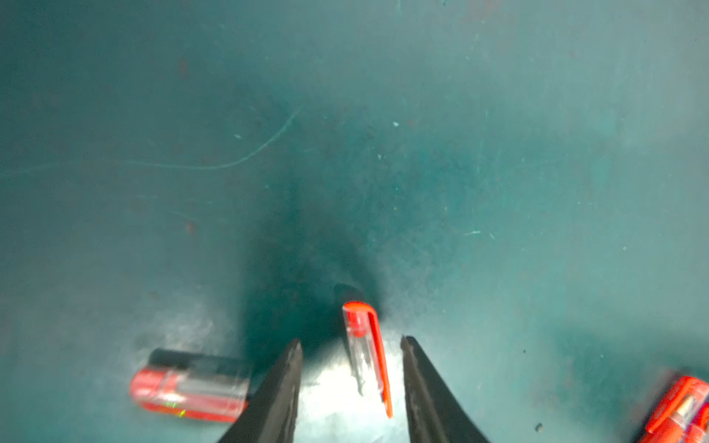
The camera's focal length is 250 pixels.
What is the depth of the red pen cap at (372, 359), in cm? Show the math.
Real size: about 1.4 cm
Opposite edges: (350, 363), (385, 357)
Size in the image = sqrt((385 - 350)^2 + (363 - 357)^2) = 36 px
Distance from the camera = focal length * real size / size in the image = 250 * 1.4 / 36 = 9.7 cm
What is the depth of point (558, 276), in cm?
13.1
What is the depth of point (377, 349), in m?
0.10
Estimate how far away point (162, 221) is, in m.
0.08
